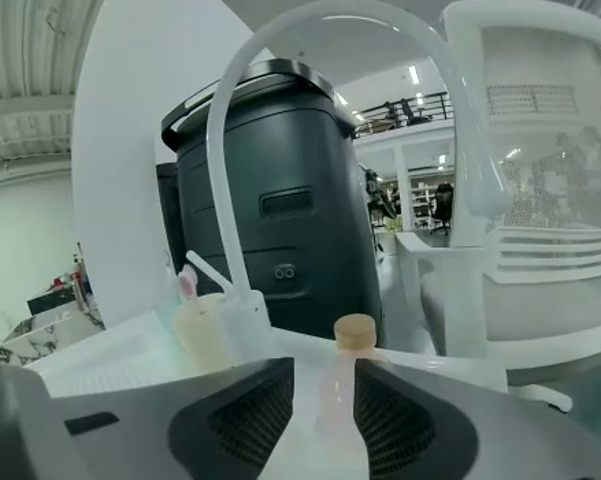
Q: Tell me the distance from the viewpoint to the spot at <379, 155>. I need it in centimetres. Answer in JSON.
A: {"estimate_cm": 530.1}
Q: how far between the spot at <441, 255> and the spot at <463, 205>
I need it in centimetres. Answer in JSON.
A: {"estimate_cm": 8.0}
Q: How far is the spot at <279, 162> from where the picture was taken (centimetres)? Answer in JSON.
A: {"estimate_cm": 45.7}
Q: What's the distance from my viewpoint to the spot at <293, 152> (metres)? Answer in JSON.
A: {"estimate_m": 0.449}
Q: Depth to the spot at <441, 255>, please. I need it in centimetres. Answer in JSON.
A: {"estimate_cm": 26.7}
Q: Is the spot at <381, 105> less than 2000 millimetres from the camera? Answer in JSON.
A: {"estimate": false}
